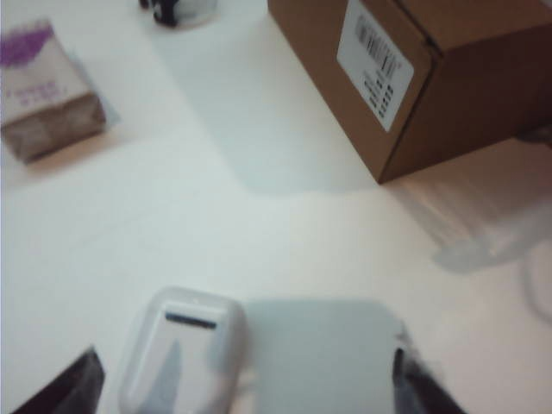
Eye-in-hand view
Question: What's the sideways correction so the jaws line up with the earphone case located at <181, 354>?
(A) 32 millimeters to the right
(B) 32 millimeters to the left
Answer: (B) 32 millimeters to the left

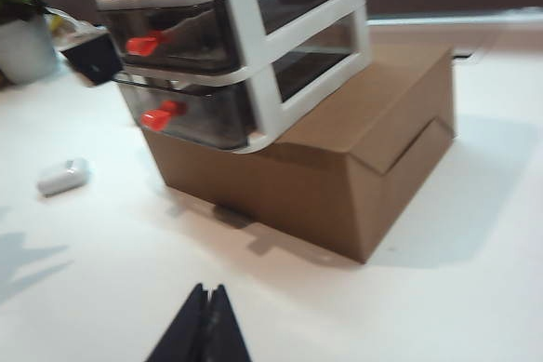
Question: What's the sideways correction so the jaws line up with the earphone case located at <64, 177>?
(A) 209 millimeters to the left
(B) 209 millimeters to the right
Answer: (A) 209 millimeters to the left

